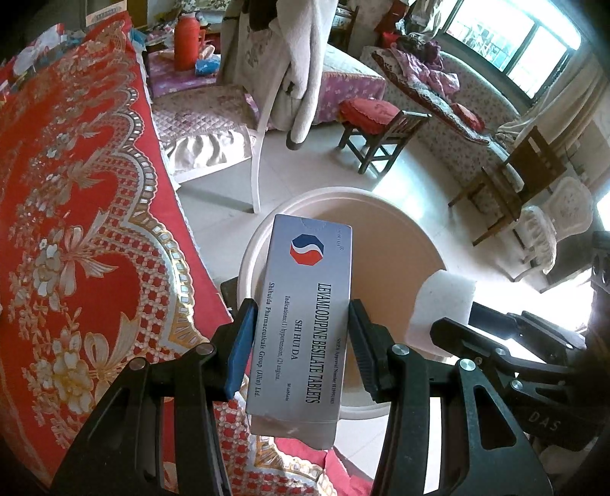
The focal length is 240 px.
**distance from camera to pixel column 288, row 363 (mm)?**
around 100 mm

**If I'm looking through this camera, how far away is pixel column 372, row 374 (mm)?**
around 72 mm

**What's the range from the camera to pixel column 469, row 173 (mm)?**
around 1510 mm

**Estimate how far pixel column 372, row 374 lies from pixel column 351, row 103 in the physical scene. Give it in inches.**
around 54.0 in

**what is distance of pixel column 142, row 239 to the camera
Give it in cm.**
around 15.4 cm

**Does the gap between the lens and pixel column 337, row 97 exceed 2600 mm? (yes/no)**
no

